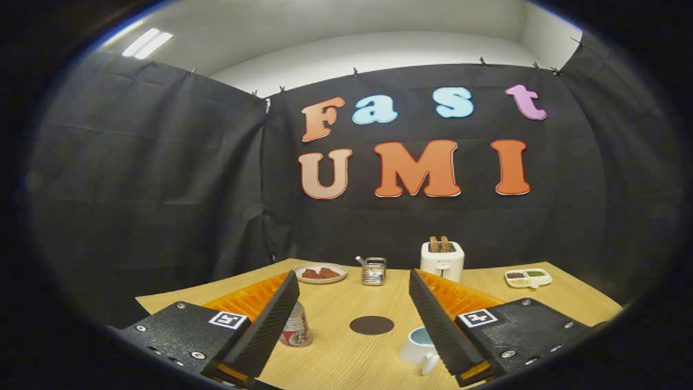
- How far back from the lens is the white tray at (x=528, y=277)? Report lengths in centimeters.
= 54.0
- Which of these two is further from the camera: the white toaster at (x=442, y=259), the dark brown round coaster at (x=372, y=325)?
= white toaster
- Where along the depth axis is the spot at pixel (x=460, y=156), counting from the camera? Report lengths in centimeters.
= 87.7
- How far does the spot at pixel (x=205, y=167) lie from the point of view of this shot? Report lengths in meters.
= 1.096
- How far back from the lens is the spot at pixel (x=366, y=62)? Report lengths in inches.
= 54.2
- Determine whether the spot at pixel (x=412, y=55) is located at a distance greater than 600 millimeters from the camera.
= yes
